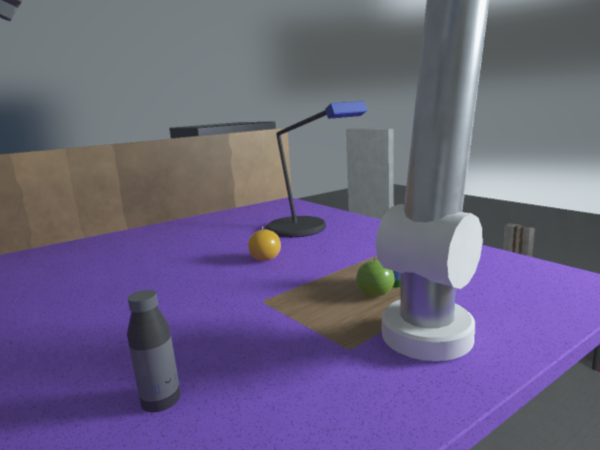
### Assess if the spot at <375, 263> is at a larger distance from the camera than the bottle at <152, 353>.
Options: No | Yes
Yes

### ok so the spot at <518, 354> and the spot at <215, 256>, which one is further away from the camera in this shot
Options: the spot at <518, 354> | the spot at <215, 256>
the spot at <215, 256>

### Which is closer to the camera if you compare the spot at <278, 422> and the spot at <393, 341>?
Options: the spot at <278, 422> | the spot at <393, 341>
the spot at <278, 422>

### Taking depth into account, what's the distance between the bottle at <152, 353> and the spot at <518, 354>?
Options: 449 millimeters | 1449 millimeters | 807 millimeters | 250 millimeters
449 millimeters

